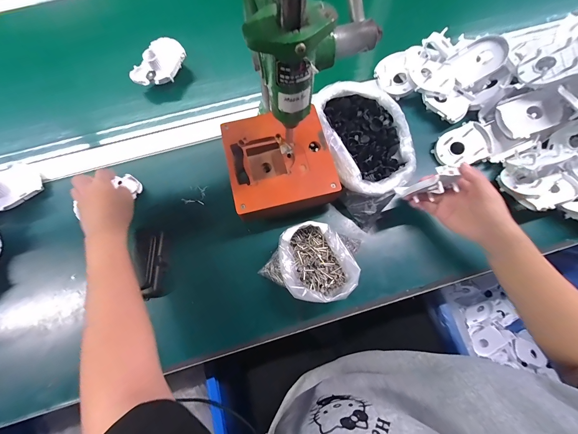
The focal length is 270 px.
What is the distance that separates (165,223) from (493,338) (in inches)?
33.03

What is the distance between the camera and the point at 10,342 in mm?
385

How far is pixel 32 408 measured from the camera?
362 mm

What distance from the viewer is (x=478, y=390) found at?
0.835 ft

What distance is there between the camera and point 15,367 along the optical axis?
1.231 feet

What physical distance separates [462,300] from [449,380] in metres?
0.485

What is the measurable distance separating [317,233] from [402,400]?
21.9 cm

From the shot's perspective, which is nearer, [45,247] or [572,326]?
[572,326]

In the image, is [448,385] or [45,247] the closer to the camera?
[448,385]

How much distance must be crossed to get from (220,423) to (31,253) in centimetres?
42.7

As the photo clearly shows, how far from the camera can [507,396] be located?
0.241m

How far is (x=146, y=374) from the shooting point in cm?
28.0

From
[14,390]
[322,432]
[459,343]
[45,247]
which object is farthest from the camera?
[459,343]

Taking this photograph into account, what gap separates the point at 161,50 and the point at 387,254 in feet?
1.717

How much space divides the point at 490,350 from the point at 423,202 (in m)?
0.576

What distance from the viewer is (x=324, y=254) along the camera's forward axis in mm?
376

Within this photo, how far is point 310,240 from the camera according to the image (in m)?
0.384

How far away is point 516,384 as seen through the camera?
25.1 centimetres

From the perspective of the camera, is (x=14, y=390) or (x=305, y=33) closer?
(x=305, y=33)

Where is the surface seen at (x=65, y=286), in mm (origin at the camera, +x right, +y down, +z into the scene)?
(-341, 106, 407)

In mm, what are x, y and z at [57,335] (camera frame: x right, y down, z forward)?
(-337, 173, 390)

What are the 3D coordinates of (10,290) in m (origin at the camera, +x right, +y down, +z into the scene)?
(-0.423, 0.112, 0.407)

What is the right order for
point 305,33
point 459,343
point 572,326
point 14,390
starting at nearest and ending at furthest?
1. point 305,33
2. point 572,326
3. point 14,390
4. point 459,343
